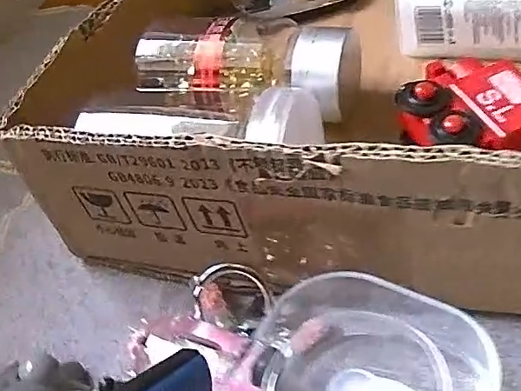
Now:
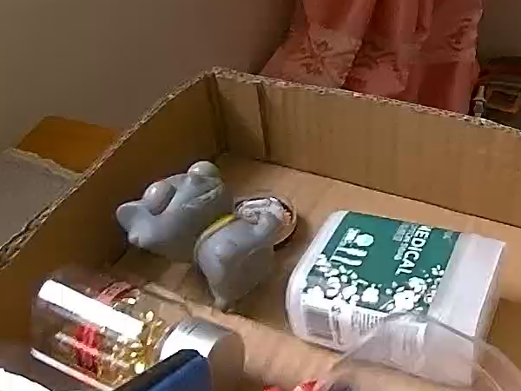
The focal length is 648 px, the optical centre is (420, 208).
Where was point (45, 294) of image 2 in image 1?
[143, 46]
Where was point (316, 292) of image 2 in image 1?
out of view
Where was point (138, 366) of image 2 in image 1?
[268, 75]
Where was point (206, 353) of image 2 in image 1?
[342, 40]
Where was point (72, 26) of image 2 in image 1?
out of view
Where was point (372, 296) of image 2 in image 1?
out of view
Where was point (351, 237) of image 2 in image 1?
out of view
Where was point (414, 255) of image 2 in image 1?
out of view
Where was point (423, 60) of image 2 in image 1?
out of view
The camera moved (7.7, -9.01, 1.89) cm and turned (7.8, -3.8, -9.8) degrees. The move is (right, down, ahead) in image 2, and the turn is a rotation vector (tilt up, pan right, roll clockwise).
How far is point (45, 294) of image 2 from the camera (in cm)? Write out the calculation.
Same point in image 1: (143, 46)
Lens distortion: too large to triangulate
Depth by eye ≈ 24.9 cm
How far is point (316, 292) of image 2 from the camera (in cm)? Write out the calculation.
Same point in image 1: out of view, so can't triangulate
Depth by eye ≈ 26.7 cm
